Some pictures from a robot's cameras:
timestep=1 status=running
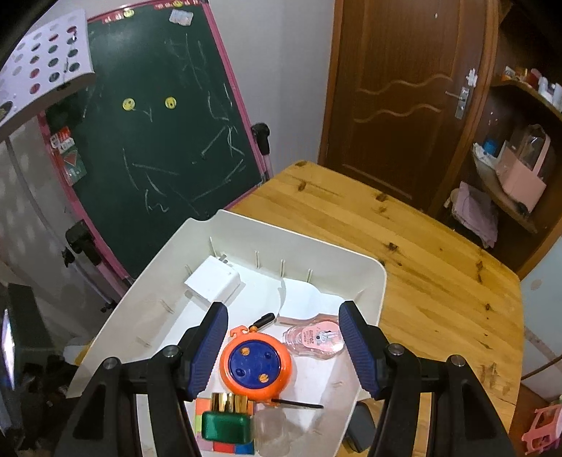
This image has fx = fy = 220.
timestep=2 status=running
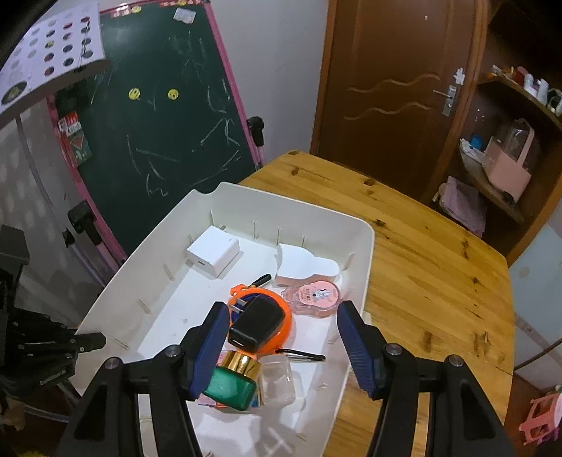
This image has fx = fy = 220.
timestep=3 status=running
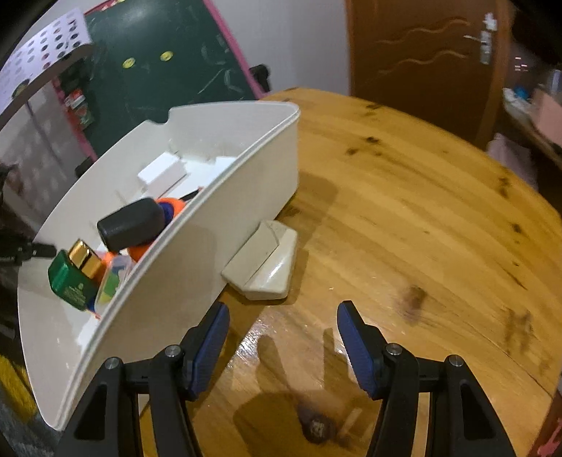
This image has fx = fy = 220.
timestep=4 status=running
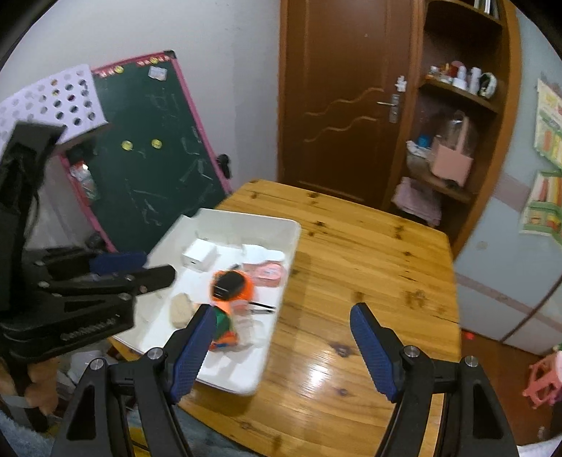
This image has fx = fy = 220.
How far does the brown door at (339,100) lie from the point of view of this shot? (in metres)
1.249m

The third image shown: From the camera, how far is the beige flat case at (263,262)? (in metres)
0.156m

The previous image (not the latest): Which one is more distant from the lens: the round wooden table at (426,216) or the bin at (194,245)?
the round wooden table

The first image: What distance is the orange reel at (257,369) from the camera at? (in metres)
0.191m

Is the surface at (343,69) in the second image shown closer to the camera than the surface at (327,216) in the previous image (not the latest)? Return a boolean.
false

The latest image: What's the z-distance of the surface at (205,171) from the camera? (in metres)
0.784m

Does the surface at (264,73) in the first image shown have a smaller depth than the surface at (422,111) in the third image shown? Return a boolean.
true

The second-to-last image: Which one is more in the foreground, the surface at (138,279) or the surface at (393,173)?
the surface at (138,279)

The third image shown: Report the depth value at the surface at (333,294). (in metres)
0.158m

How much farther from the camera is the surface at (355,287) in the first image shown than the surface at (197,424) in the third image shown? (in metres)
0.154m

